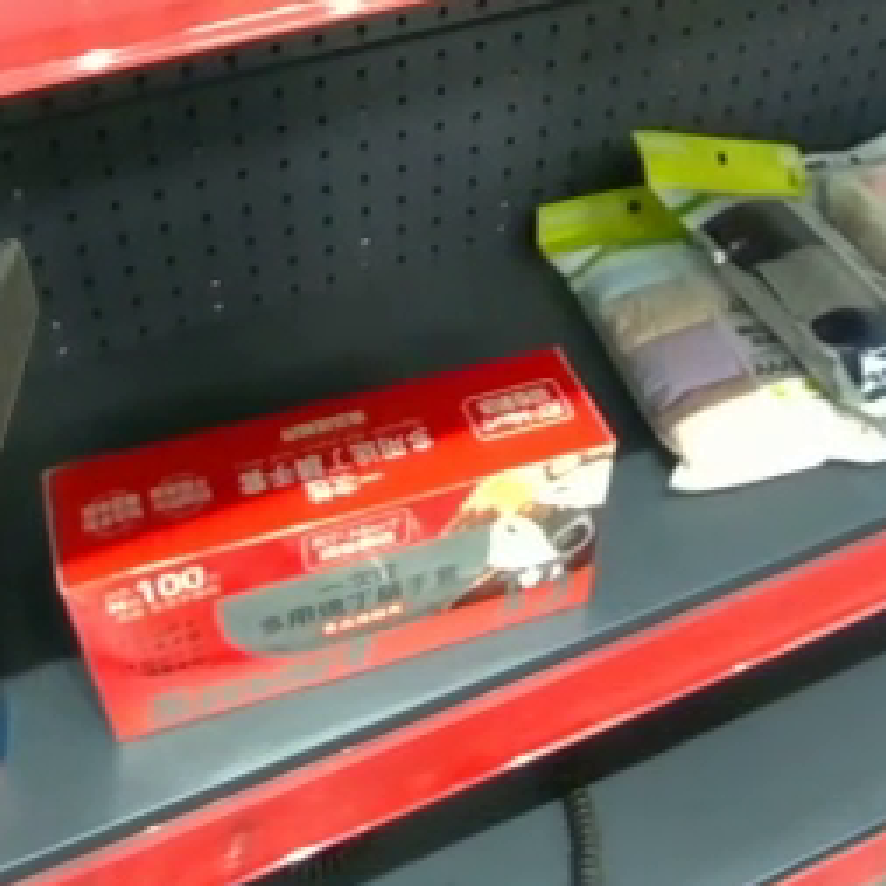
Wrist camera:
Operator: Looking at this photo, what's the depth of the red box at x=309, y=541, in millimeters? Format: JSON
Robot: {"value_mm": 472}
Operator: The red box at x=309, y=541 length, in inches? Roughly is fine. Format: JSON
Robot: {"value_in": 9}
